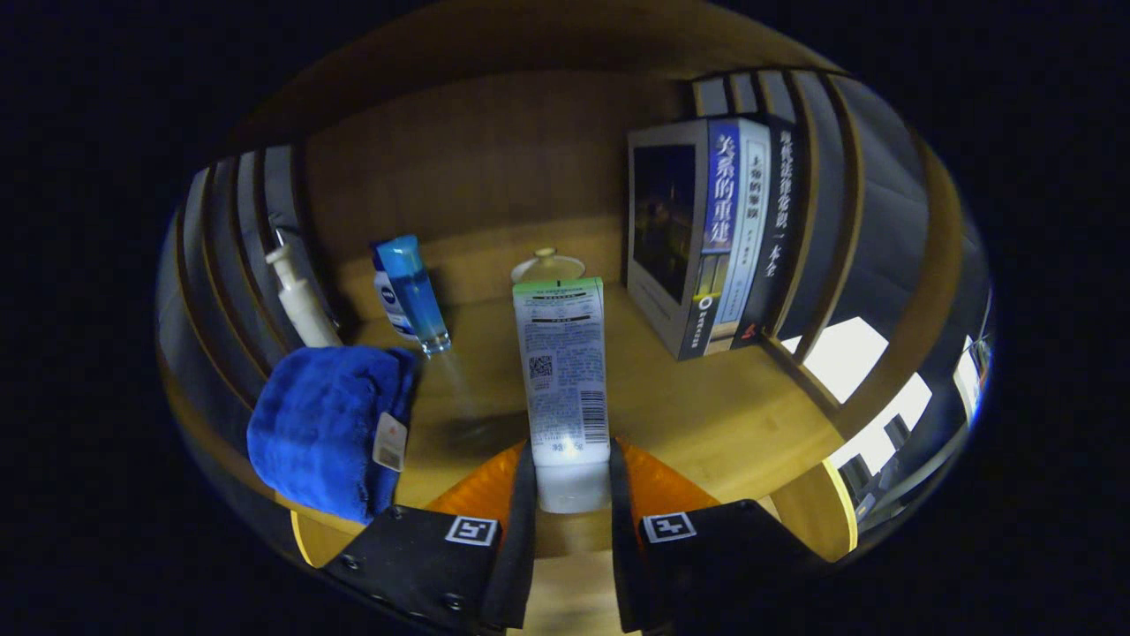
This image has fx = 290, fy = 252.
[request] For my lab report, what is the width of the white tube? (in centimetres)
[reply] 3.4
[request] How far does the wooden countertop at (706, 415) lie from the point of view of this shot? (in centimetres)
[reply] 22.3
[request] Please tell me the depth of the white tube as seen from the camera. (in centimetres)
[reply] 12.1
